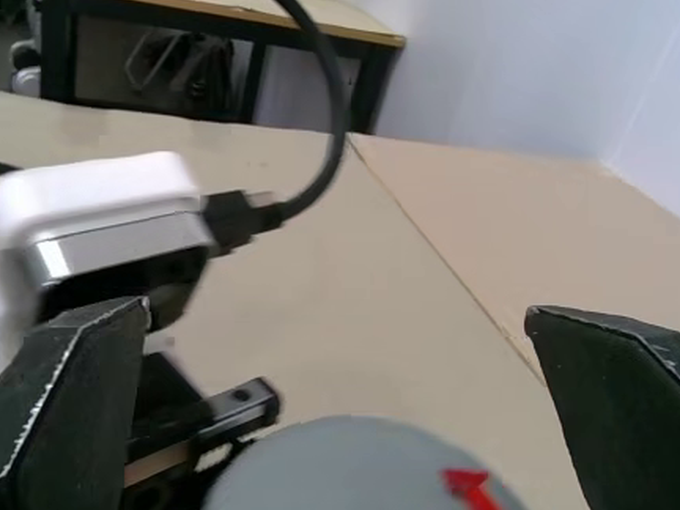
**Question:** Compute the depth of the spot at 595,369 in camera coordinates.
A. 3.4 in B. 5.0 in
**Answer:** A

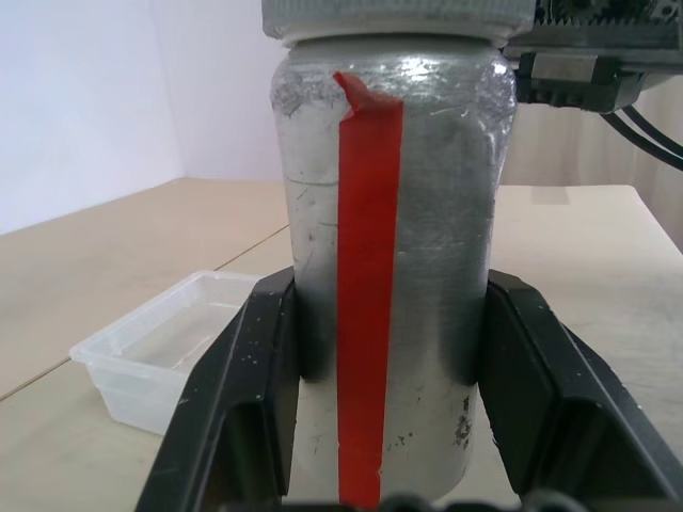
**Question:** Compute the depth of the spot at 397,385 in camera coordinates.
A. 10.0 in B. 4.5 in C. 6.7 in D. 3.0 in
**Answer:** D

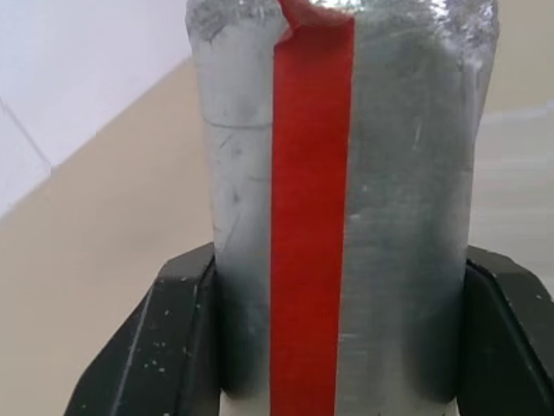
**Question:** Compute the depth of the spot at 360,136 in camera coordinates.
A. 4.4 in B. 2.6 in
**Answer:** B

